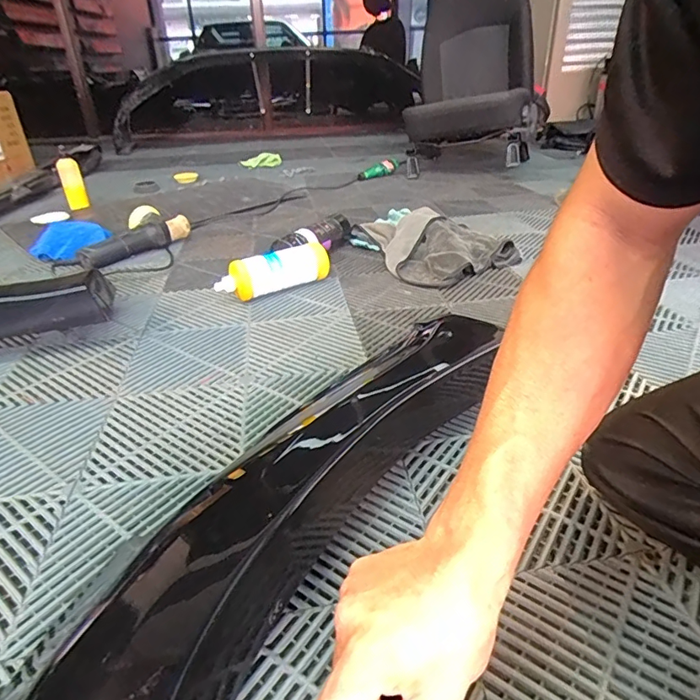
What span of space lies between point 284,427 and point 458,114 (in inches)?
67.29

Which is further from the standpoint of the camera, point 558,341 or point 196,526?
point 196,526

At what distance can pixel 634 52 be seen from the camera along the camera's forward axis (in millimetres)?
251

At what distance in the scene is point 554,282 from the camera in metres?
0.308

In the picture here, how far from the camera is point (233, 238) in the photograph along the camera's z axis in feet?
4.508

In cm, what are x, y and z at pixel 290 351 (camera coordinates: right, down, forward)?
(-10.3, 0.2, 84.4)

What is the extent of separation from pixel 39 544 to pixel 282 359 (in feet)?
1.367

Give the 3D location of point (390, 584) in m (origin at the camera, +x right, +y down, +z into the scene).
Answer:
(0.023, 0.134, 0.277)

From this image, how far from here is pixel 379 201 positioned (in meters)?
1.660

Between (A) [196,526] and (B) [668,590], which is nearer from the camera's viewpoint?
(B) [668,590]

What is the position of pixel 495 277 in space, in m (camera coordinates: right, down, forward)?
(0.325, -0.163, 1.090)

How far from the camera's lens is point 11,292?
0.801 meters

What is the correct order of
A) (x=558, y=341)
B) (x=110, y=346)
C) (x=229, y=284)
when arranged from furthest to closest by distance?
(x=229, y=284), (x=110, y=346), (x=558, y=341)

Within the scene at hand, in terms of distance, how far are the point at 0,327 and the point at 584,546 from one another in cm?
89.6

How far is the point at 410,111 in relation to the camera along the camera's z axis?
190.6 centimetres

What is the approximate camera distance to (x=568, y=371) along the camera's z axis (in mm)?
295

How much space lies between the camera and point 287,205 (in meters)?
1.622

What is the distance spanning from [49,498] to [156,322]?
1.419 feet

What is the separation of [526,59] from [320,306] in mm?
1684

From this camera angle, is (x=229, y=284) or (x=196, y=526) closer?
(x=196, y=526)

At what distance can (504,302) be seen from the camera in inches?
38.55

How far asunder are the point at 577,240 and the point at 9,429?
2.438ft

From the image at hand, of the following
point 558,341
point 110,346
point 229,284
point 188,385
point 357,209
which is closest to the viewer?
point 558,341
